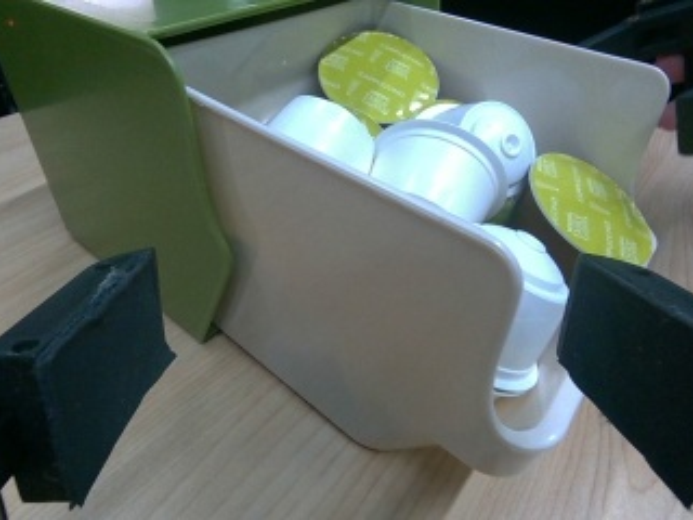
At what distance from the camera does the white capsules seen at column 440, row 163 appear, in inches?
6.1

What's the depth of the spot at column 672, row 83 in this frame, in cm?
23.3

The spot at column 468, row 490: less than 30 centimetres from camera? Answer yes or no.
yes

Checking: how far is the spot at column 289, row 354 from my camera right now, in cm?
17.3

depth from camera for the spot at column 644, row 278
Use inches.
2.9

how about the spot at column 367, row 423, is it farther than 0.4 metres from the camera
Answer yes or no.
no

